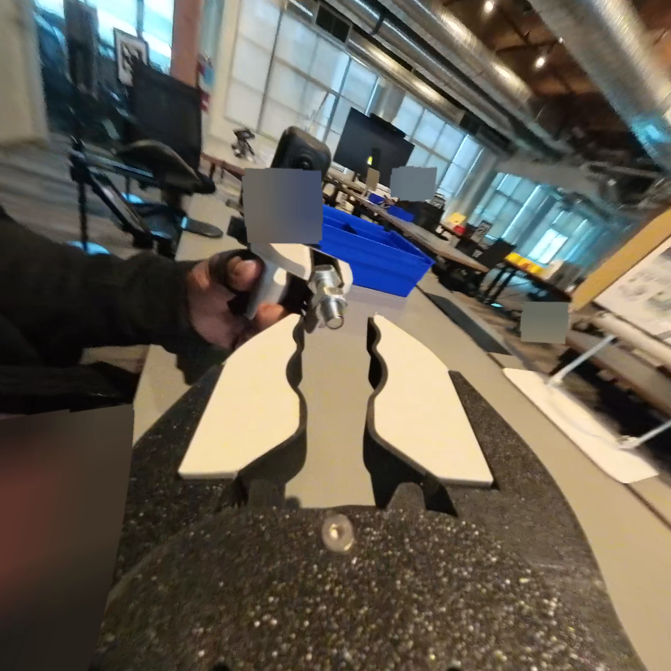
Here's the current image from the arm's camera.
How far off is pixel [417, 35] from whoever took this picture in cm? Number only.
Answer: 418
Give an estimate of the distance between pixel [592, 137] and pixel [648, 389]. Give it in cm. Number only.
Answer: 597
I'd like the distance from the camera to pixel [592, 137]. Give it in cm. Number only.
Answer: 488
I want to know how far pixel [189, 85] is from the camera. Give it in cm. Number only.
Answer: 204
Which of these two is further from the camera: pixel [309, 253], pixel [661, 112]?
Answer: pixel [661, 112]
Of pixel [648, 389] and pixel [667, 490], which one is farther from the camera?
Answer: pixel [648, 389]
